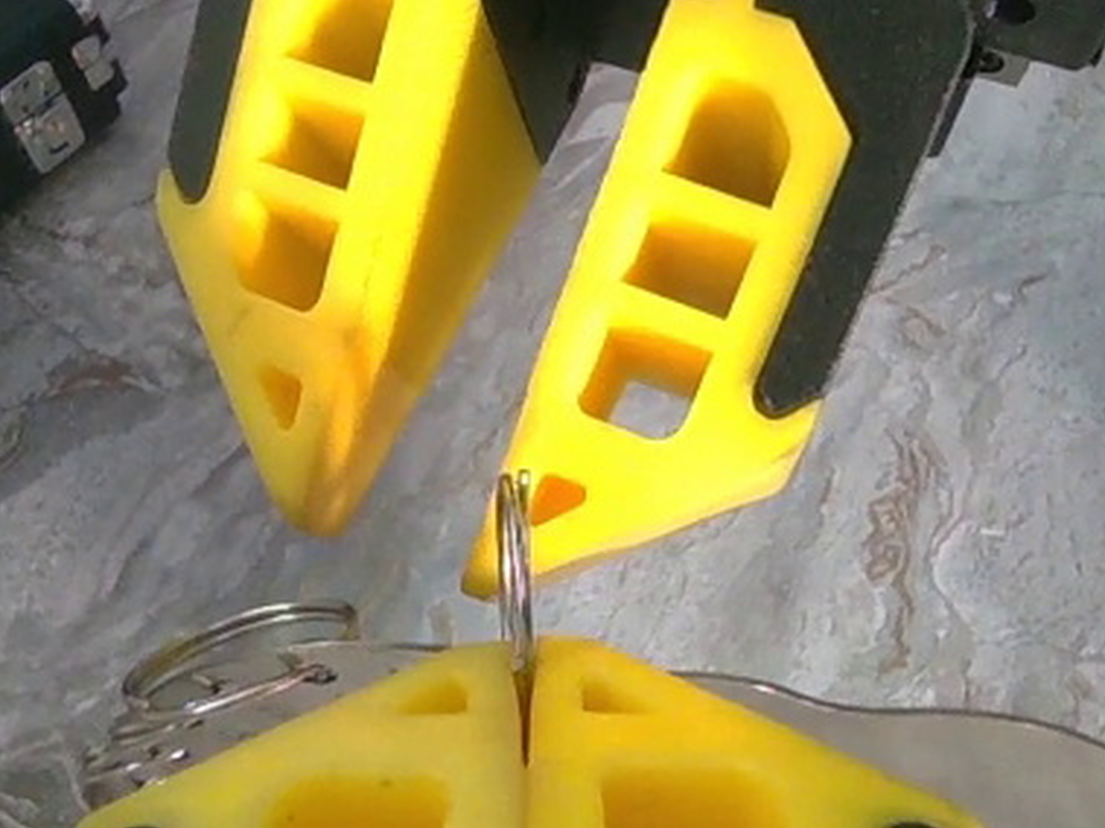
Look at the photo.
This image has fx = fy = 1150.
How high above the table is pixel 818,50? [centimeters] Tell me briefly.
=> Pixel 818,50 is 21.5 cm above the table.
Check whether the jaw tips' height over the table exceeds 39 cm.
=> Nope.
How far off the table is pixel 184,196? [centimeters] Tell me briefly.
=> Relative to the table, the height of pixel 184,196 is 20.3 cm.
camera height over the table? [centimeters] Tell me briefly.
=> The camera is 27.1 cm above the table.
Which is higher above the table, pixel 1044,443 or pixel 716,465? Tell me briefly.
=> The one that's higher is pixel 716,465.
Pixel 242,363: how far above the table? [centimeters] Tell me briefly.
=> Pixel 242,363 is 19.0 cm above the table.
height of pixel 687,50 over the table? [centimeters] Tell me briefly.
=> Pixel 687,50 is 21.5 cm above the table.
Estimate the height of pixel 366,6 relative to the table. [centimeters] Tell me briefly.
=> Measured up from the table, pixel 366,6 is at 21.5 cm.
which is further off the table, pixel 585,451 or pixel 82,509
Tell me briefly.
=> Of pixel 585,451 and pixel 82,509, pixel 585,451 is higher.
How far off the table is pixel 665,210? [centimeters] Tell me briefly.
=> Measured up from the table, pixel 665,210 is at 20.4 cm.
